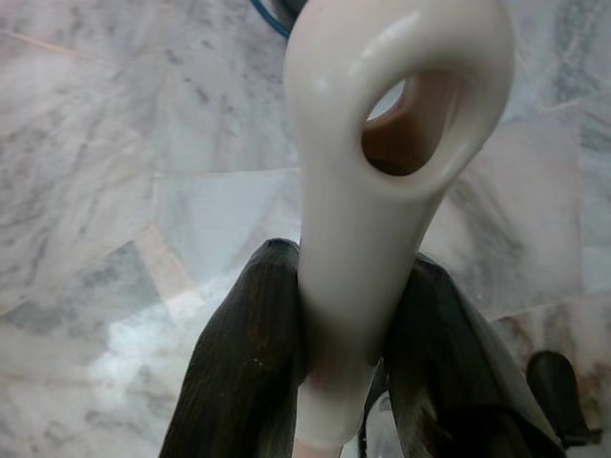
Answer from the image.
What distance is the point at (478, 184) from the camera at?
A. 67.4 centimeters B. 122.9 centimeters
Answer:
A
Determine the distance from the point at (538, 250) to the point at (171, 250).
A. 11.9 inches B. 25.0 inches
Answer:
B
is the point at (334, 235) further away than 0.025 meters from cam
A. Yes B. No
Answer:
A
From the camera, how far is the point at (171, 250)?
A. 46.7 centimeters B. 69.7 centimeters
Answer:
B
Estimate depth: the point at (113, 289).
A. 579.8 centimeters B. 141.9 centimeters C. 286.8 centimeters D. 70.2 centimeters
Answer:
D
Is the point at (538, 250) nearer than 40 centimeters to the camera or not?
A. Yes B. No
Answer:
B
